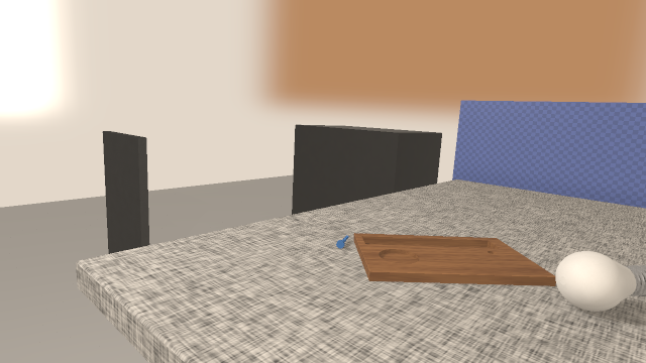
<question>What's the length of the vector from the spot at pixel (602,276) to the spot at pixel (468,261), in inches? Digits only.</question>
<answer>5</answer>
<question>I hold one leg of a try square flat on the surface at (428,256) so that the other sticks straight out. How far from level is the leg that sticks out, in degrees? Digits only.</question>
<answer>90</answer>
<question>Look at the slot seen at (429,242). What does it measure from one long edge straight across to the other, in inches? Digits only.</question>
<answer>1</answer>
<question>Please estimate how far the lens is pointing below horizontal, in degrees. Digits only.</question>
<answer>10</answer>
